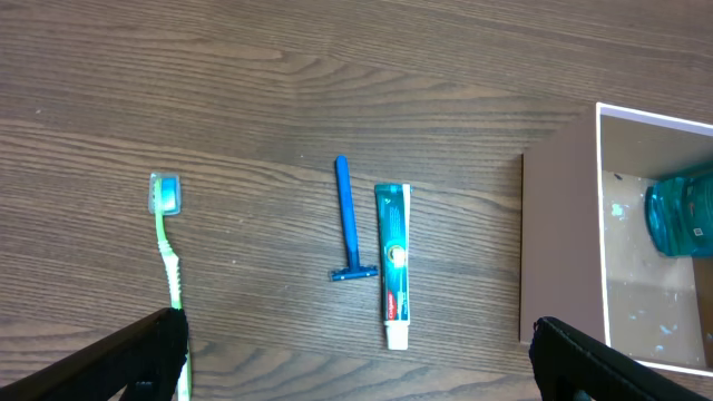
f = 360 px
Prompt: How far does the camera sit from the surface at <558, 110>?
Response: approx. 391 millimeters

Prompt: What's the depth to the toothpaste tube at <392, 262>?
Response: approx. 308 millimeters

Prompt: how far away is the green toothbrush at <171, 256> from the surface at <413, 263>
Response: approx. 208 millimeters

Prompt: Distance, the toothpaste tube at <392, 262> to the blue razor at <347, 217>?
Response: approx. 55 millimeters

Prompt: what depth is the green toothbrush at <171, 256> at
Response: approx. 298 millimeters

